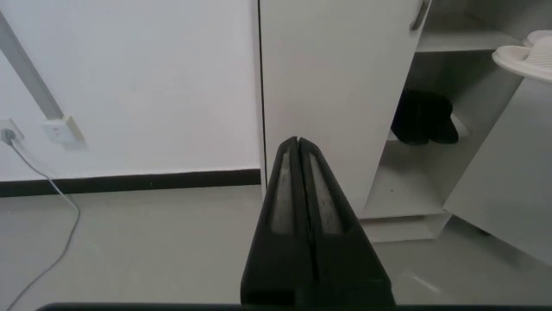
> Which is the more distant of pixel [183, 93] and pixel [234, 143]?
pixel [234, 143]
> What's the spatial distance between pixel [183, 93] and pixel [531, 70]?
0.624 m
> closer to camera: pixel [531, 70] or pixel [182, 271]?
pixel [531, 70]
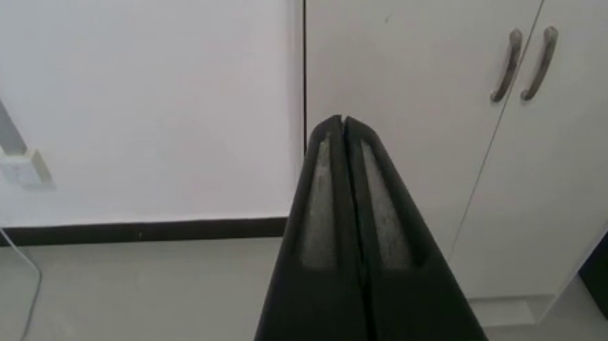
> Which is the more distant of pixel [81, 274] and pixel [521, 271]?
pixel [81, 274]
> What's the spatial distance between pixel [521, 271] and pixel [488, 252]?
0.091 m
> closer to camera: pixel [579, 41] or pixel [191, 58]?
pixel [579, 41]
